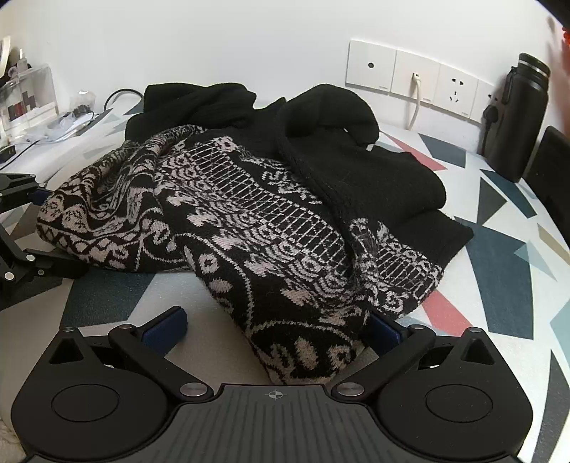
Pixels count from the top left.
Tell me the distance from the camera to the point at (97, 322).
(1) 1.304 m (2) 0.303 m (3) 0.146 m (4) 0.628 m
(3) 0.146 m
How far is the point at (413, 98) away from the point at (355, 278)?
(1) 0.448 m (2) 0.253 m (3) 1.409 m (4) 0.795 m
(1) 0.448 m
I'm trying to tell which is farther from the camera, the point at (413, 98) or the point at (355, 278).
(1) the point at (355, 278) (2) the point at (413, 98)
(2) the point at (413, 98)
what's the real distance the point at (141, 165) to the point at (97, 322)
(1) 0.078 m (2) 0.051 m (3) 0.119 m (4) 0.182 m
(3) 0.119 m
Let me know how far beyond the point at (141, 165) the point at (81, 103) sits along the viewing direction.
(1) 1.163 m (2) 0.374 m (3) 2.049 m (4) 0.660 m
(2) 0.374 m
